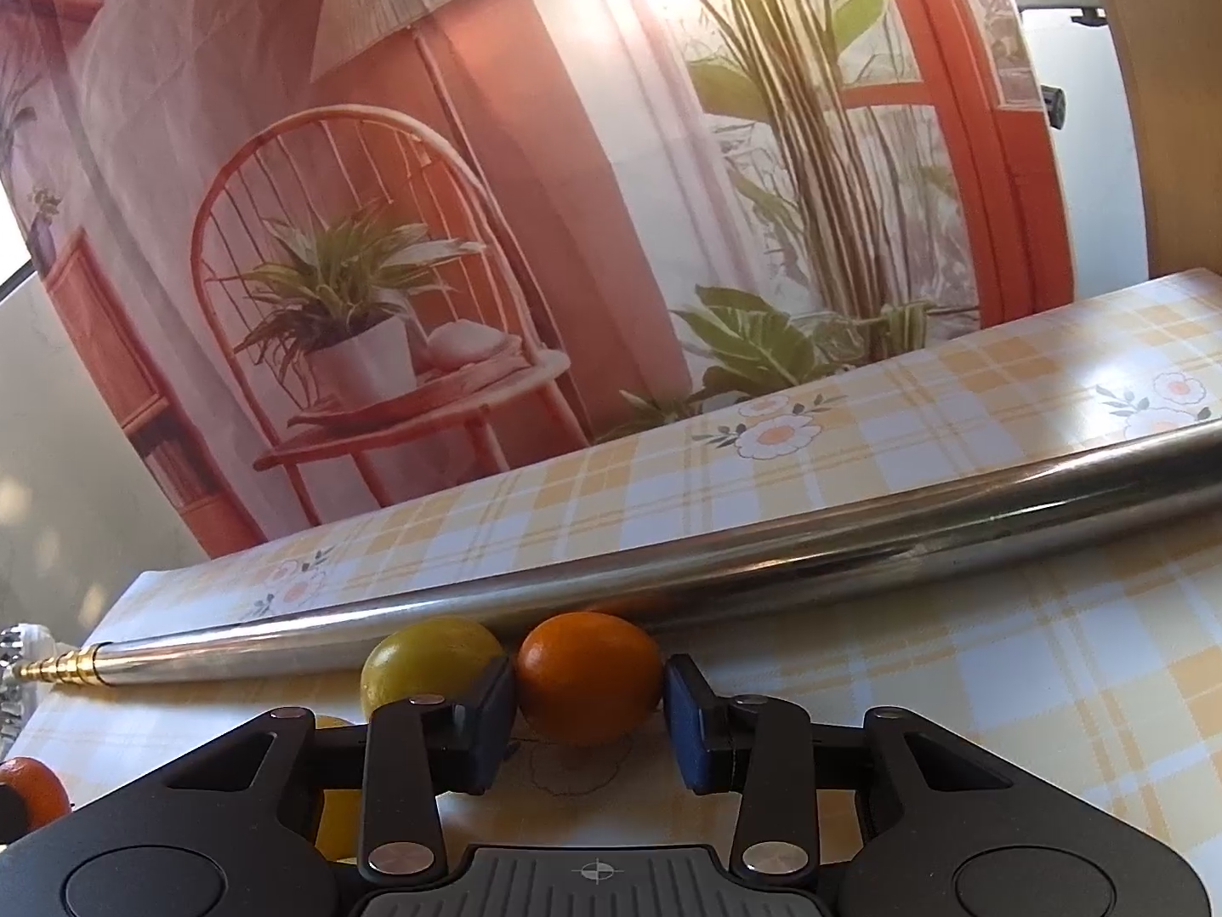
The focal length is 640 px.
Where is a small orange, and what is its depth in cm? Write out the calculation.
Pixel: (588, 671)
Edges: (589, 612), (589, 746)
Span in pixels = 746 - 612 = 134 px
True span ≈ 3.0 cm
Depth = focal length * true span / span in pixels = 640 * 3.0 / 134 = 14.3 cm
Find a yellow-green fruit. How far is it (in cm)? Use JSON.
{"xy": [432, 656], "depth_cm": 15.1}
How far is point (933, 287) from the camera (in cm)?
45.7
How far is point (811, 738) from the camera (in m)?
0.082
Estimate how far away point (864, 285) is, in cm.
48.4
